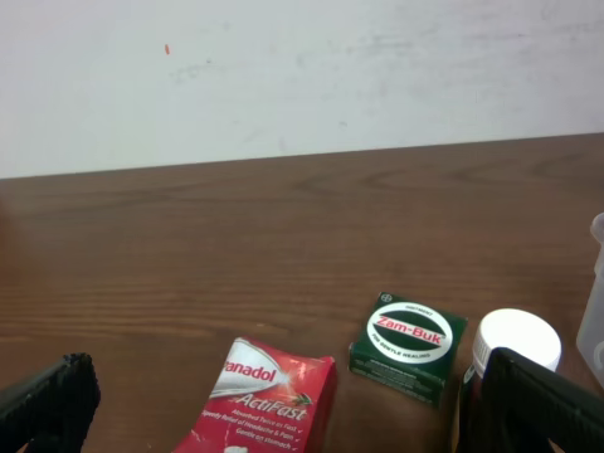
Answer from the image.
- Give the along-axis distance from the fingertip plane to the green Zam-Buk box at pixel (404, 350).
- about 132 millimetres
- What is the forward (approach-axis) distance from the jaw tips to the red Panadol packet?
- about 90 millimetres
- Find the gripper displacement, left-right and up-down in the camera view, that aligns it with the red Panadol packet.
- left: 5 millimetres; down: 120 millimetres
- Quick one: is the green Zam-Buk box leftward of the tool tip? Reply YES or NO.
- NO
